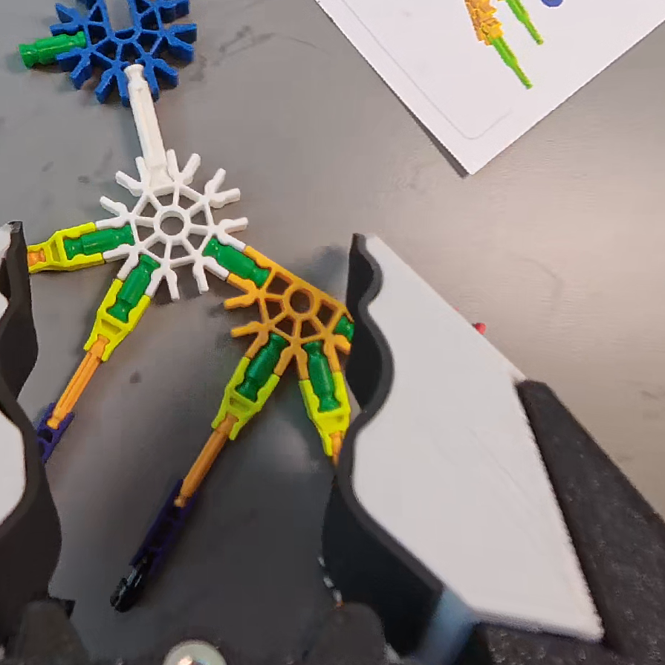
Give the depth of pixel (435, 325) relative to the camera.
Depth: 109mm.
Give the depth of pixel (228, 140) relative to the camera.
Depth: 155mm.
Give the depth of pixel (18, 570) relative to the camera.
Depth: 65mm.
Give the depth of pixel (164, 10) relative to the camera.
Depth: 148mm.
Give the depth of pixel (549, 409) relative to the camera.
Depth: 96mm.
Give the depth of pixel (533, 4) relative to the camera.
Depth: 180mm.
